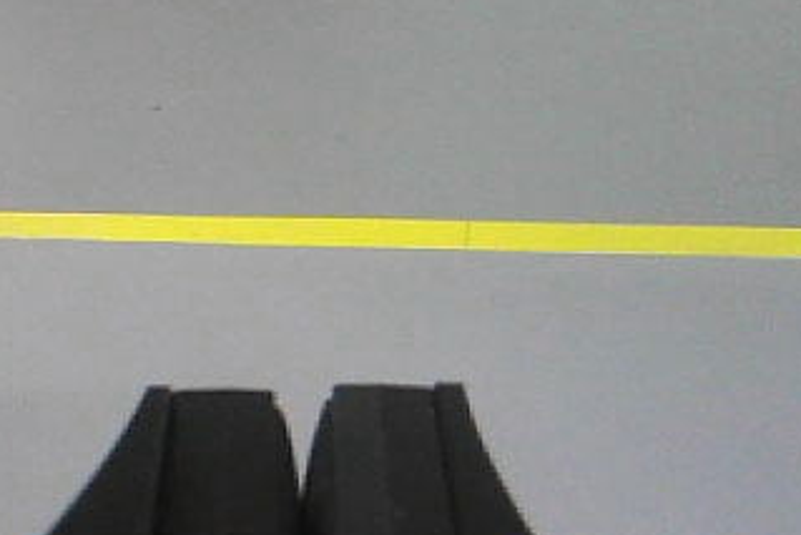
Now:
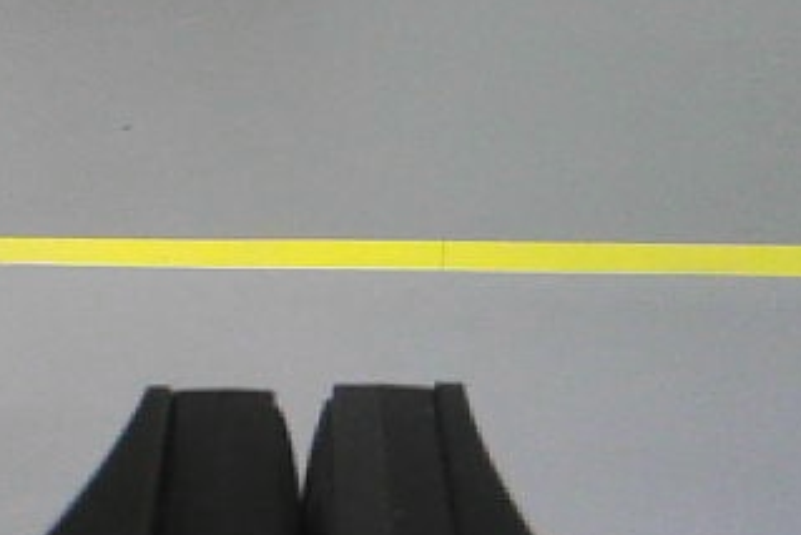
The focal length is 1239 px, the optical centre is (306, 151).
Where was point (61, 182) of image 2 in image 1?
[91, 161]
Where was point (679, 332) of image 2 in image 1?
[695, 312]
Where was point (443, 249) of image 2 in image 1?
[464, 230]
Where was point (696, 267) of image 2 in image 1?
[713, 250]
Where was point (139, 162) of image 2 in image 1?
[167, 142]
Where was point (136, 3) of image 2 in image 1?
out of view
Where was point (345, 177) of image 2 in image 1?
[368, 159]
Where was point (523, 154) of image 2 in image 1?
[544, 139]
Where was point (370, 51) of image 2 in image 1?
[395, 37]
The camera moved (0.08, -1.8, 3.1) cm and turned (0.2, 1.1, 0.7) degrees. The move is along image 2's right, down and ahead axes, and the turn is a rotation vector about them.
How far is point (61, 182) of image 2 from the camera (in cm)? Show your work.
Same point in image 1: (91, 161)
Lens distortion: small
With the camera's turn undone = (91, 161) rotated by (-0.2, -1.1, -0.7) degrees = (67, 168)
Disparity in y = 168 - 182 = -14 px
Pixels from centre = 168 - 151 = 17 px
Depth = (focal length * move down - pixels from centre * move ahead) / disparity = (1239 * (-1.8) - 17 * 3.1) / (-14) = (-2230.2 - 52.7) / (-14) = -2282.9 / (-14) = 163.1 cm
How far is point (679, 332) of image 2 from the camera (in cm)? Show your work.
Same point in image 1: (695, 312)
Lens distortion: small
With the camera's turn undone = (695, 312) rotated by (-0.2, -1.1, -0.7) degrees = (671, 311)
Disparity in y = 311 - 332 = -21 px
Pixels from centre = 311 - 151 = 160 px
Depth = (focal length * move down - pixels from centre * move ahead) / disparity = (1239 * (-1.8) - 160 * 3.1) / (-21) = (-2230.2 - 496) / (-21) = -2726.2 / (-21) = 129.8 cm
